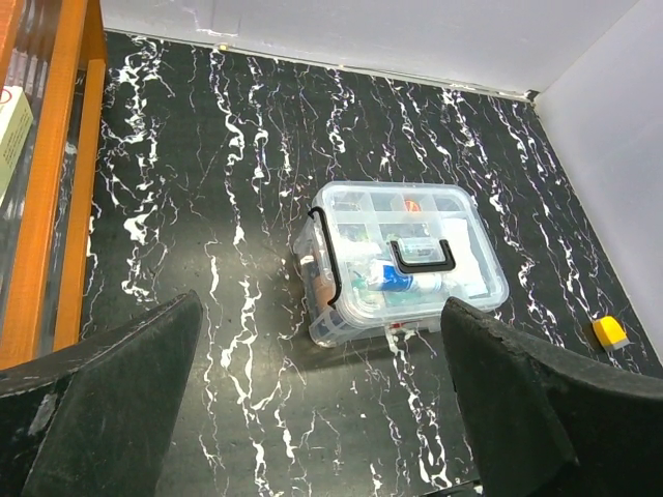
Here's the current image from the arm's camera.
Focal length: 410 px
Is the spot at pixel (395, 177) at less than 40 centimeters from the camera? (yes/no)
No.
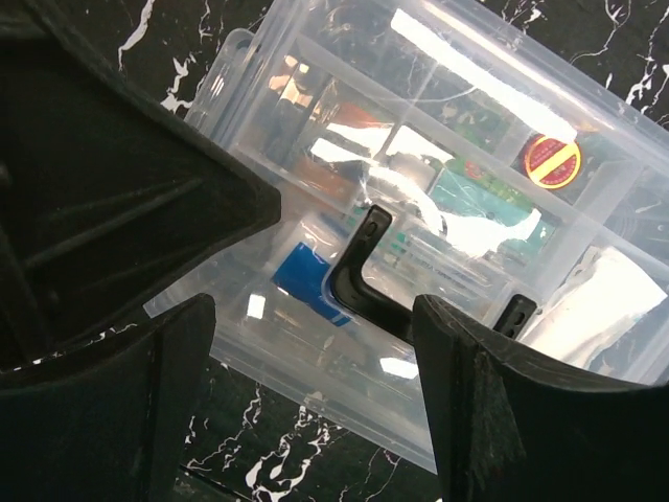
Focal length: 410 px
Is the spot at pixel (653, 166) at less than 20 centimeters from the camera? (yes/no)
No.
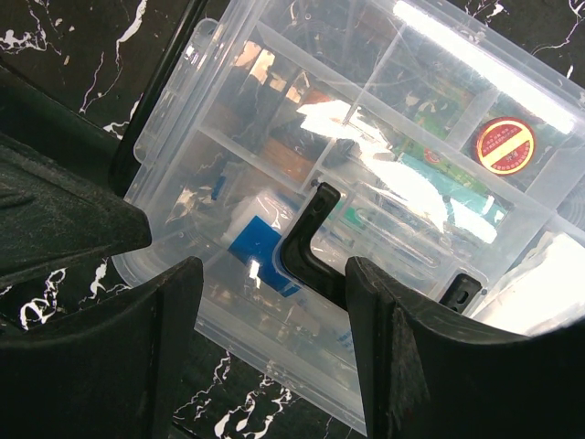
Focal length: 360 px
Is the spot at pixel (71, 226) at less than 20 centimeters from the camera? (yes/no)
Yes.
